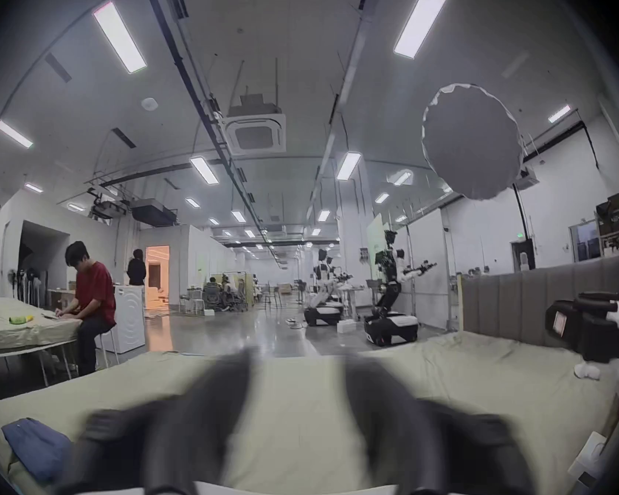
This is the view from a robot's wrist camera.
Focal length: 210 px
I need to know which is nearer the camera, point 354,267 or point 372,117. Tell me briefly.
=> Depth-wise, of point 354,267 and point 372,117, the nearer is point 372,117.
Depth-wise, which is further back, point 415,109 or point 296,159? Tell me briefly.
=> Of point 415,109 and point 296,159, the camera is farther from point 296,159.
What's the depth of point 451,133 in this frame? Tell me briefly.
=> The distance between the lens and point 451,133 is 1.16 m.
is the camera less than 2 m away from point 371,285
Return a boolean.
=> False
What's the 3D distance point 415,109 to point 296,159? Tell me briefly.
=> The segment joining point 415,109 and point 296,159 has a length of 4.34 m.
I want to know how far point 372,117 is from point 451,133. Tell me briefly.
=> distance from point 372,117 to point 451,133 is roughly 4.92 m
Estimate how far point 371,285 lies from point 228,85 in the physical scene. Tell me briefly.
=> The direct distance between point 228,85 and point 371,285 works out to 5.54 m.
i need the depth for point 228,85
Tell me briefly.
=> Along the camera's viewing axis, point 228,85 is 3.75 m out.
